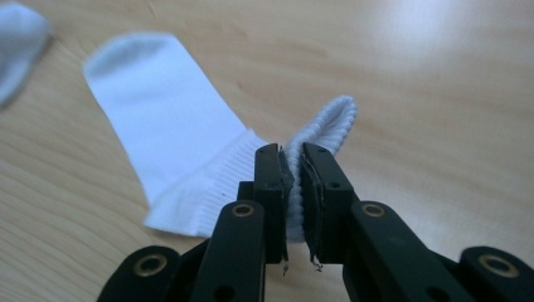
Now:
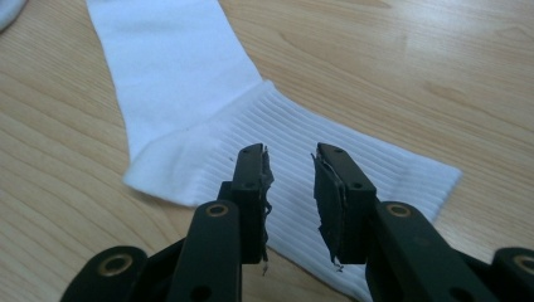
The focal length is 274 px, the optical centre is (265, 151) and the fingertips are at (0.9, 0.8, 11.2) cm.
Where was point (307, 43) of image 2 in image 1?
[261, 91]
